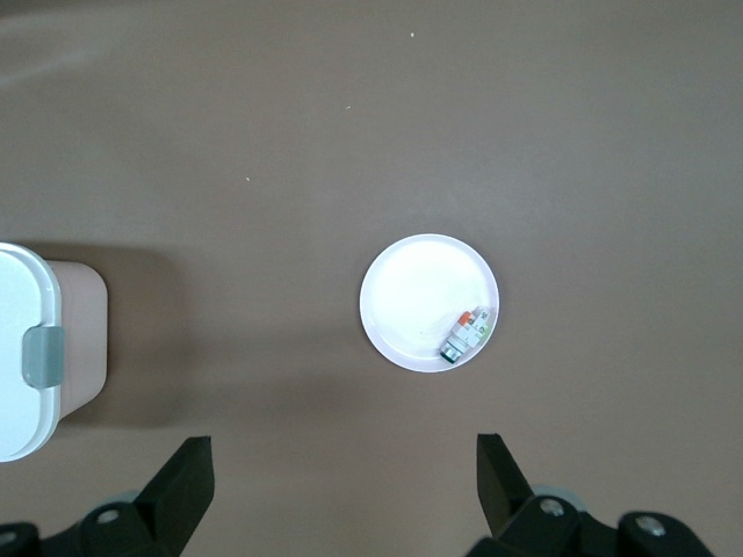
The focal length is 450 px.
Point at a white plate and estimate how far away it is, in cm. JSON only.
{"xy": [430, 279], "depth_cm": 61.1}
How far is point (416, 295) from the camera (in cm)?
61.3
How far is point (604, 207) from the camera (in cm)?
60.4
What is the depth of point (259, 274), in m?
0.618
